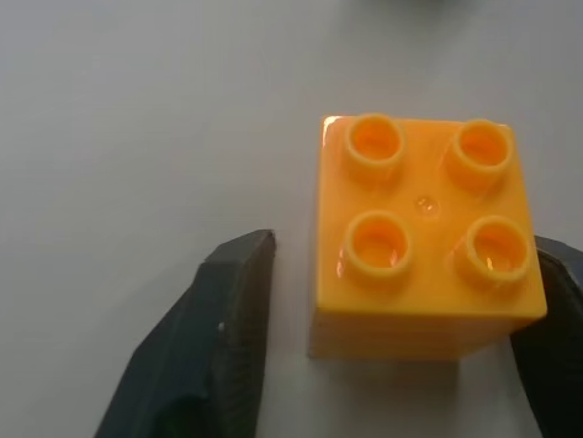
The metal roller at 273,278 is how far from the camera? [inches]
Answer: I'd need a view that shows the metal roller, and this one doesn't.
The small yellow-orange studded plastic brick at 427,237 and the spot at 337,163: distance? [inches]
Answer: My estimate is 0.7 inches.
